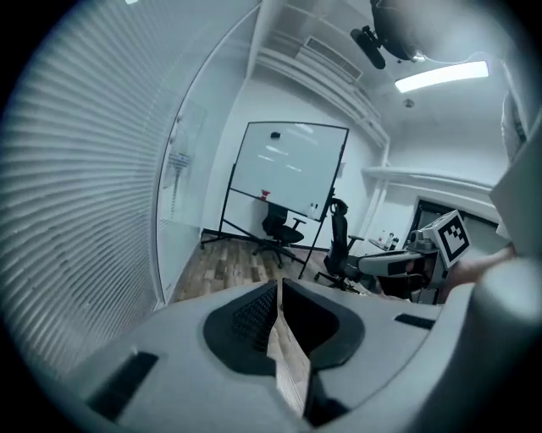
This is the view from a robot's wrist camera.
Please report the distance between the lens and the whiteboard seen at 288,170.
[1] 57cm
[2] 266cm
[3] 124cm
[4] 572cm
3
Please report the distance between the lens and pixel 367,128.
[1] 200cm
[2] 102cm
1
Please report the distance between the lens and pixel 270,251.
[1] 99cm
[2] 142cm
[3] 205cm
3
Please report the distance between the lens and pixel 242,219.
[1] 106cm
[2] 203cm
2
